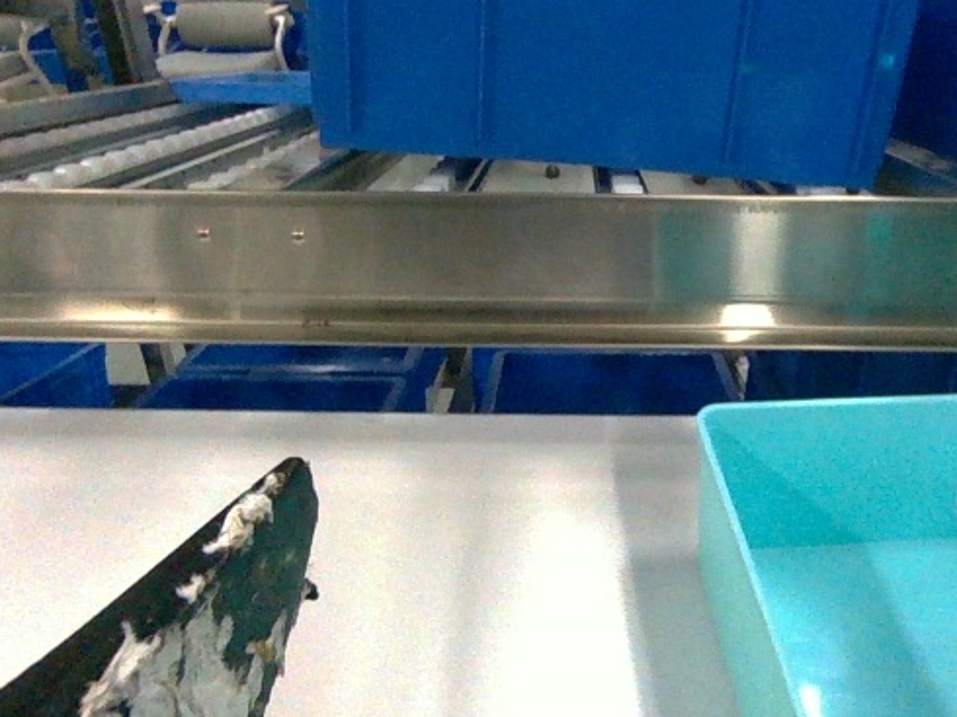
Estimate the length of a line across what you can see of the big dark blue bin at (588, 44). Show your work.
Real size ≈ 43.6 cm
Opposite edges: (312, 22), (902, 70)
Size in pixels = √((902 − 312)² + (70 − 22)²) = 592 px
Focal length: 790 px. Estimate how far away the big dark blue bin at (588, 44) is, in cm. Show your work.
Distance = focal length × real size / size in pixels = 790 × 43.6 / 592 = 58.2 cm
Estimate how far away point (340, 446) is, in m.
0.535
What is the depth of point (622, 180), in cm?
63.0
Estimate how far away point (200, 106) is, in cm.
105.3
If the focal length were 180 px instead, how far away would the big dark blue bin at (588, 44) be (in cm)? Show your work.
Distance = focal length × real size / size in pixels = 180 × 43.6 / 592 = 13.3 cm
